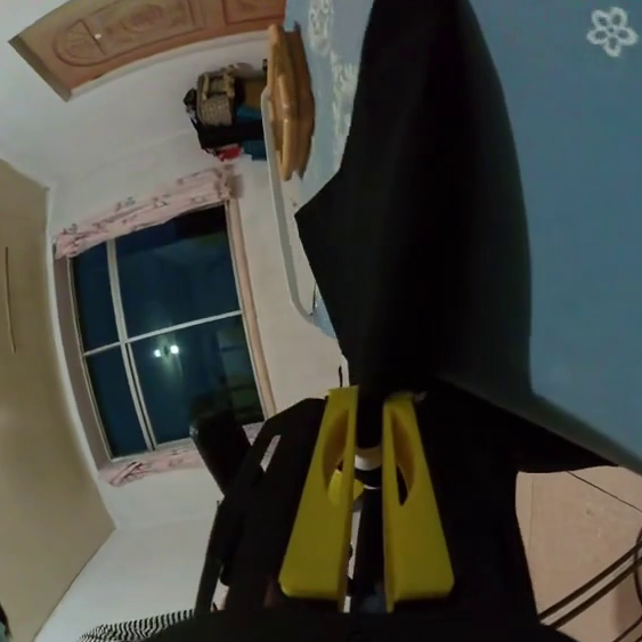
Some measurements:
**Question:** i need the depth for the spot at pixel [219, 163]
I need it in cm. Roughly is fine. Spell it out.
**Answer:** four hundred seventy-five centimetres

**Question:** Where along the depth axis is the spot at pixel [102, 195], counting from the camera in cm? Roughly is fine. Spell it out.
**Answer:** four hundred sixty-six centimetres

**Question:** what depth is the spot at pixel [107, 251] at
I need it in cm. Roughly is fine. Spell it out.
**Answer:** five hundred three centimetres

